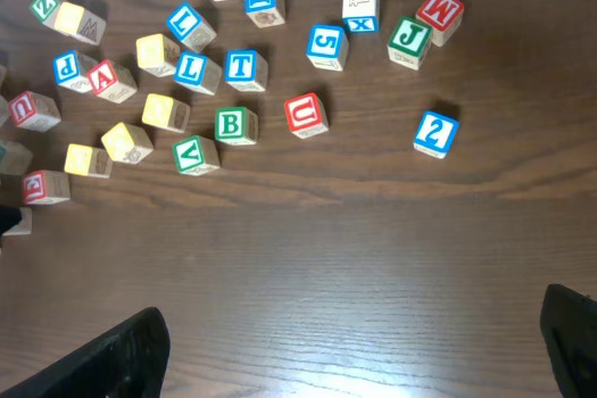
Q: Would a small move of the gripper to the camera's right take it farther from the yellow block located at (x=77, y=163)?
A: yes
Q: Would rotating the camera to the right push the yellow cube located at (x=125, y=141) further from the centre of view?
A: yes
